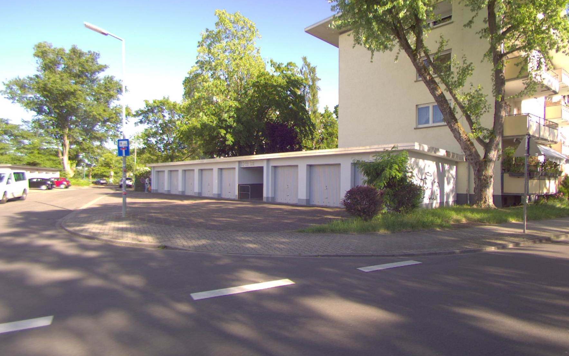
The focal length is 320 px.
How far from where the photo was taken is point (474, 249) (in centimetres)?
738

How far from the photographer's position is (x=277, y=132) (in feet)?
93.1

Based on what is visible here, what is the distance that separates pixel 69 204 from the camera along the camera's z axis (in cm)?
1708

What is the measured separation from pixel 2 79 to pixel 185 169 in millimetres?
45185

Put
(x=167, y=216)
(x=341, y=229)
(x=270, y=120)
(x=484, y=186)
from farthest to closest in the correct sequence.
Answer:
(x=270, y=120), (x=484, y=186), (x=167, y=216), (x=341, y=229)

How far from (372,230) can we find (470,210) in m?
6.37

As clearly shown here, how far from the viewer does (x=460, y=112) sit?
13.9 meters

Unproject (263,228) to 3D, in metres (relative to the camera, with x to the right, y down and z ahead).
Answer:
(-0.60, 1.38, 9.04)

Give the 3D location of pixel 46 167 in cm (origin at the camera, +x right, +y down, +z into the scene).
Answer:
(-3554, -153, 4858)

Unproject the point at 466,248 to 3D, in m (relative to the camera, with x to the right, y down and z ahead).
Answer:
(4.27, 1.59, 7.29)

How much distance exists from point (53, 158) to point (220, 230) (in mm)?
60201

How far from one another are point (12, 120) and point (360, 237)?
67161 millimetres

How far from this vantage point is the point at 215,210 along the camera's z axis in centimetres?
1373

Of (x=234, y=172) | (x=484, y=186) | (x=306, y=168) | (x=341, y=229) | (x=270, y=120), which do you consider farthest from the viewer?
(x=270, y=120)

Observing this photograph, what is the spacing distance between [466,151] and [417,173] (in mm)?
2687

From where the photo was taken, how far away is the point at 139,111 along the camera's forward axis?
5379cm

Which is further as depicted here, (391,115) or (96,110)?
(96,110)

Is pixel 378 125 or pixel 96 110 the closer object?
pixel 378 125

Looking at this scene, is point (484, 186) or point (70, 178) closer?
point (484, 186)

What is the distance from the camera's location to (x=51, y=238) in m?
7.87

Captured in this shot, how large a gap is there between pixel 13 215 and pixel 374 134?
1867 centimetres

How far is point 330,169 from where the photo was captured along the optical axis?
644 inches

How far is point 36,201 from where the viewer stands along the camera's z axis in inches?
695
